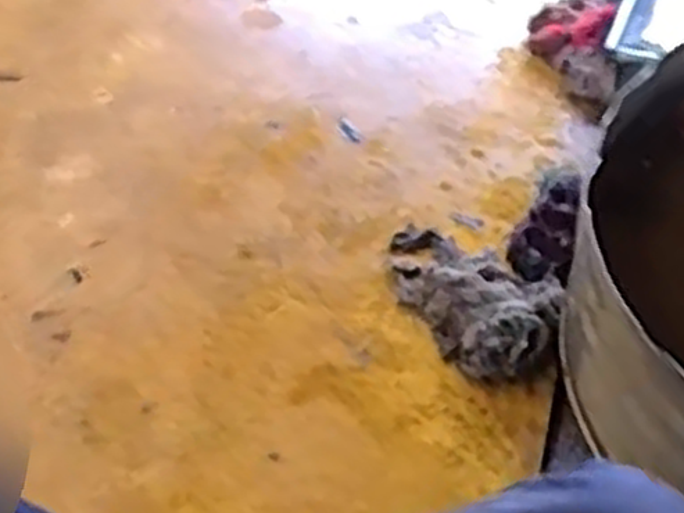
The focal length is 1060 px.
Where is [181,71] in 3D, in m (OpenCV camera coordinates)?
(-0.214, -0.248, 1.416)

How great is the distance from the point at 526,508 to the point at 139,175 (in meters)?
0.874

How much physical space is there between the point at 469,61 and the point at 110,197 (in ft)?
1.591

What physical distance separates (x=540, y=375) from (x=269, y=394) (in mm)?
279

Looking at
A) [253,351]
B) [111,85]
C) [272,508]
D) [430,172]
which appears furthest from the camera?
[111,85]

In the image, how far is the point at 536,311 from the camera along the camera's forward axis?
1084mm

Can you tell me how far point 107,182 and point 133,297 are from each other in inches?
7.19

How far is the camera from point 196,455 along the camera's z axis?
1.071m

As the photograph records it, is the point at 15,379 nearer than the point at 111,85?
Yes

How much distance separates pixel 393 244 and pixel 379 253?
1.8 cm

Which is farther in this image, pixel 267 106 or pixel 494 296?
pixel 267 106

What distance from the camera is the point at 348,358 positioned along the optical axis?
1.121m

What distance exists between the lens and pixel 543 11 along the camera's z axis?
1364mm

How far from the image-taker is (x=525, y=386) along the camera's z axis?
1081 millimetres

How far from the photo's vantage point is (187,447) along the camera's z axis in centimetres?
107.6

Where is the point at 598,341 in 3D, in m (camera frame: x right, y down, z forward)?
(0.217, 0.072, 0.887)

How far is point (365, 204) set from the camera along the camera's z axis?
1.239 meters

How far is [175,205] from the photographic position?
4.149 feet

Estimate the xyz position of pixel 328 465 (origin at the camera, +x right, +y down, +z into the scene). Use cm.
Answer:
(-1.3, 20.4, 105.3)

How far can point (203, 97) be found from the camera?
1388mm

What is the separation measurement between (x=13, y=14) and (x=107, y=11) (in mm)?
123

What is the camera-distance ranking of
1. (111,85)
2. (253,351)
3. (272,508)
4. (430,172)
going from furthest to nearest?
(111,85) → (430,172) → (253,351) → (272,508)

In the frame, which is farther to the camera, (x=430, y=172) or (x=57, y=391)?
(x=430, y=172)
